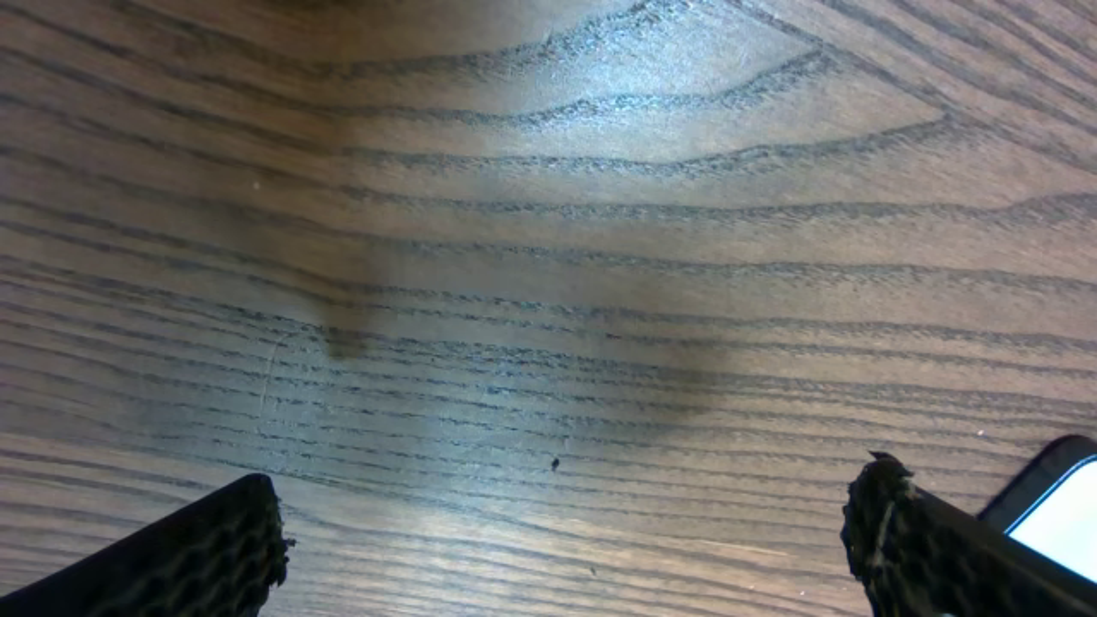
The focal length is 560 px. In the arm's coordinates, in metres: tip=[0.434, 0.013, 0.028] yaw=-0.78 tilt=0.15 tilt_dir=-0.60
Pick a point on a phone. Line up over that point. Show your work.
Phone: pixel (1041, 511)
Where the gripper would land: (524, 397)
Offset right in the picture ≈ 0.148 m
Offset up in the picture ≈ -0.047 m
Picture right, in the arm's axes = (cos(yaw), sin(yaw)) = (cos(-0.78), sin(-0.78)) = (0.711, -0.703)
Picture up, in the arm's axes = (-sin(yaw), cos(yaw)) = (0.703, 0.711)
Move = offset right * picture right + offset up * picture up = 0.148 * (0.711, -0.703) + (-0.047) * (0.703, 0.711) = (0.072, -0.137) m
New position = tip + move = (0.434, 0.013) + (0.072, -0.137) = (0.506, -0.124) m
Length of the move = sqrt(0.072^2 + (-0.137)^2) = 0.155 m
Lined up already (within 0.02 m)? 0.155 >= 0.02, so no
